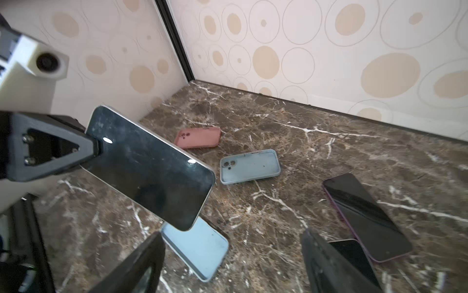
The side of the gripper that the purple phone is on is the right.
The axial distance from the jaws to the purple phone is 15.0 cm.
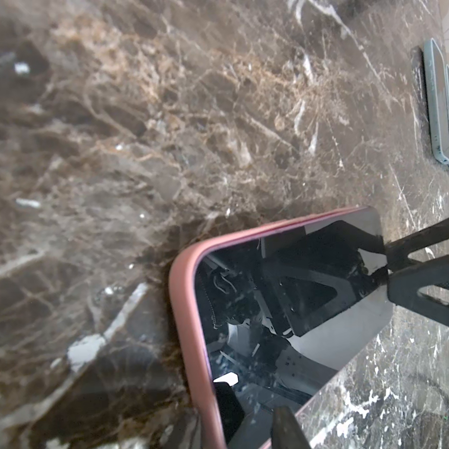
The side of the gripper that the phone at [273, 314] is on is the right.
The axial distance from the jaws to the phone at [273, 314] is 3.2 cm.
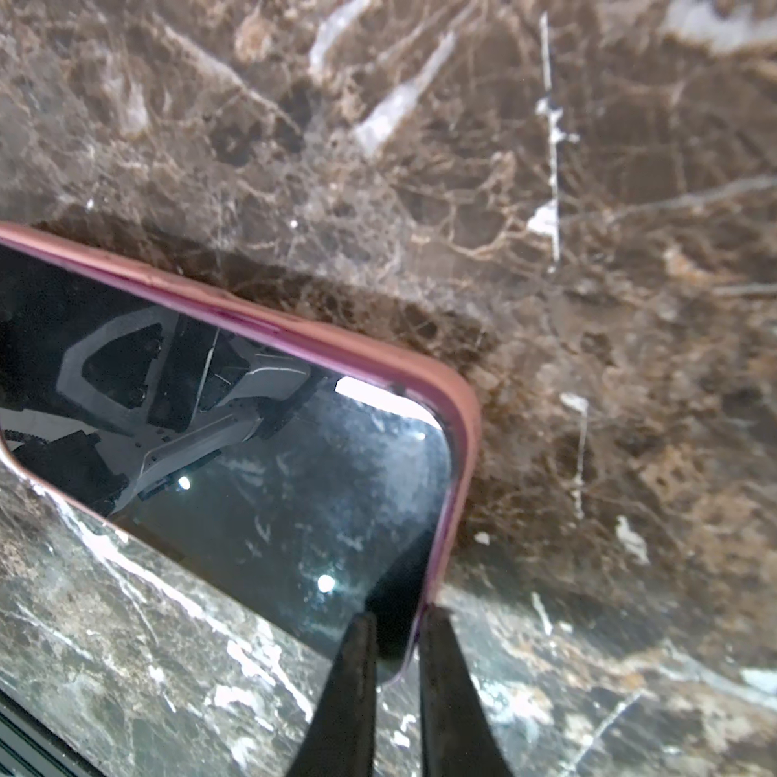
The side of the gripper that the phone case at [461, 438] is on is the right.
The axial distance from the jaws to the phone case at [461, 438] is 0.6 cm.
